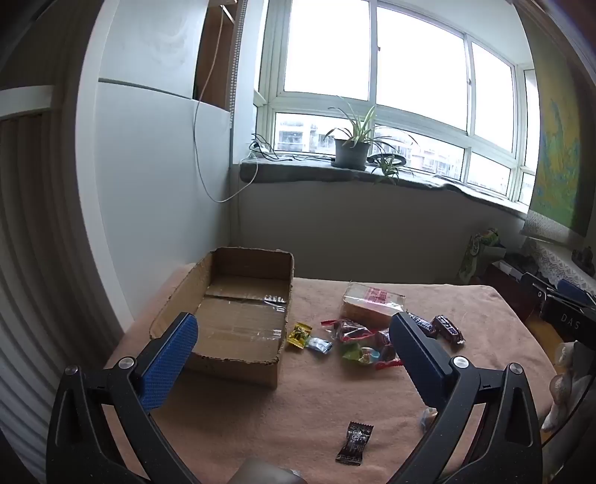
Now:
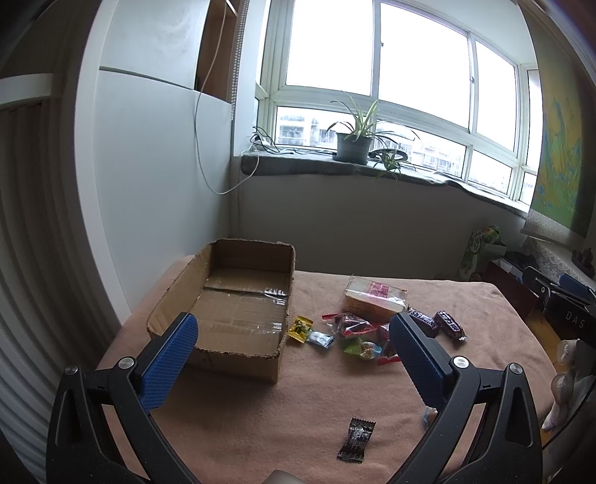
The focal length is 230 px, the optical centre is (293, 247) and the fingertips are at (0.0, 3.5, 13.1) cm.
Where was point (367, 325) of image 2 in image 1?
[365, 331]
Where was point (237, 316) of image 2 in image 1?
[238, 323]
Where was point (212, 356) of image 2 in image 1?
[213, 362]
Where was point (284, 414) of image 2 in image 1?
[284, 418]
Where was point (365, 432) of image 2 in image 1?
[363, 435]
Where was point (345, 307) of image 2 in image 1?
[343, 313]
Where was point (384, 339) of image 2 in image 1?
[382, 344]
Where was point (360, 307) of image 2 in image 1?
[358, 313]
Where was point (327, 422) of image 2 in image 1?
[326, 426]
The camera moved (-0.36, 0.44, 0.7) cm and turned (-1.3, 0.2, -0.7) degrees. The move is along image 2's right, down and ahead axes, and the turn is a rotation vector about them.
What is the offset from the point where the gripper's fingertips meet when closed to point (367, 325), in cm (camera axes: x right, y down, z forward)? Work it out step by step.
Match in image 1: (365, 331)
Lens distortion: small
Without the rotation = (365, 331) rotated by (1.3, -0.2, 0.7) degrees = (363, 326)
Parallax in x = 363 - 367 = -4 px, too small to triangulate
Estimated depth ≈ 30.4 cm
Right of the camera ≈ 10.5 cm
Down from the camera ≈ 11.2 cm
From the fingertips = (right, down, depth) - fingertips = (10.5, 11.2, 30.4) - (0.0, 3.5, 13.1) = (10.5, 7.7, 17.3) cm
Would the fingertips close on that exact spot? no
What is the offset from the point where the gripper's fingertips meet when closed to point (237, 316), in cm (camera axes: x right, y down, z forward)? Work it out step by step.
Match in image 1: (238, 323)
Lens distortion: small
Without the rotation = (238, 323) rotated by (1.3, -0.2, 0.7) degrees = (237, 317)
Parallax in y = 317 - 316 = 1 px, too small to triangulate
Estimated depth ≈ 34.0 cm
Right of the camera ≈ -8.8 cm
Down from the camera ≈ 10.8 cm
From the fingertips = (right, down, depth) - fingertips = (-8.8, 10.8, 34.0) - (0.0, 3.5, 13.1) = (-8.8, 7.3, 20.9) cm
Would the fingertips close on that exact spot? no
